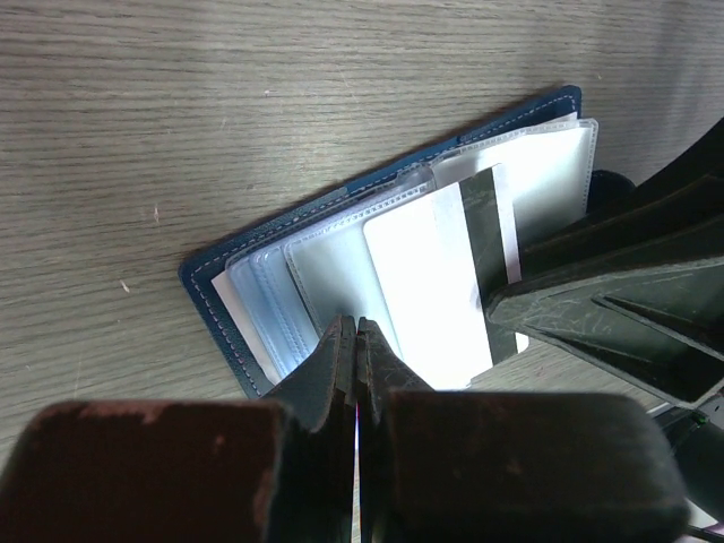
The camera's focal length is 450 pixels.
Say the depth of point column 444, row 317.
The depth is 164 mm.
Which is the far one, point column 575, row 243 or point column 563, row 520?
It would be point column 575, row 243.
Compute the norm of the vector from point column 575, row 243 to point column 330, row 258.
Around 94 mm.
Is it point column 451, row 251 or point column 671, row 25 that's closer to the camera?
Going with point column 451, row 251.
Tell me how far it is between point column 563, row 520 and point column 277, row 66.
My estimate is 122 mm.
